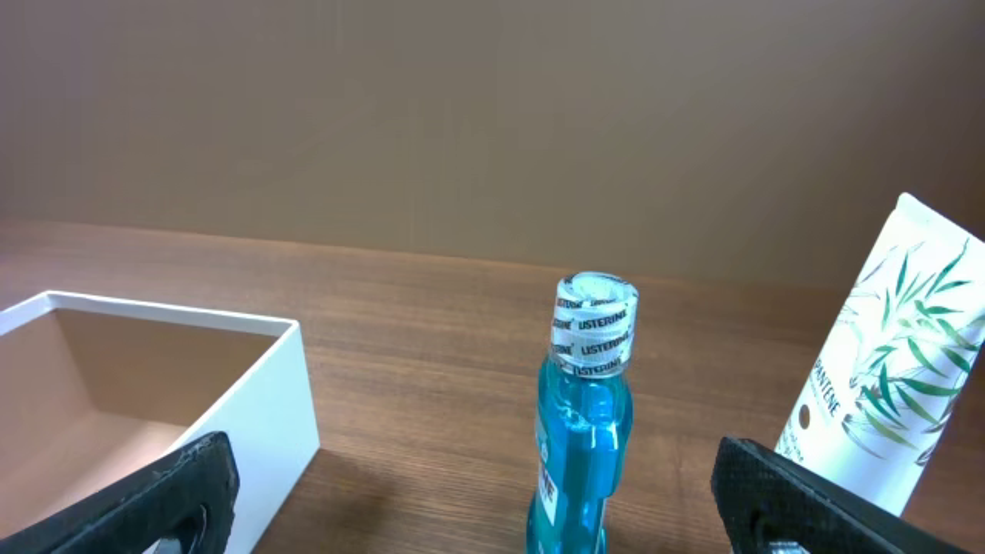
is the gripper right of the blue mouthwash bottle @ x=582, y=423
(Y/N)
N.
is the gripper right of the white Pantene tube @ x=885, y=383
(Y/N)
N.
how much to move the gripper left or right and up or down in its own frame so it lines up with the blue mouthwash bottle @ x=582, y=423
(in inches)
1.4 inches to the right; 2.2 inches down.
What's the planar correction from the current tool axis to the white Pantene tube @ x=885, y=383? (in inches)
4.9 inches to the right; 0.9 inches down.
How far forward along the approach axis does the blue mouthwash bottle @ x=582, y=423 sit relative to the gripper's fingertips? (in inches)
2.9 inches.
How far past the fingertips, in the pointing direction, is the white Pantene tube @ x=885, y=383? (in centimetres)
5.6 centimetres.
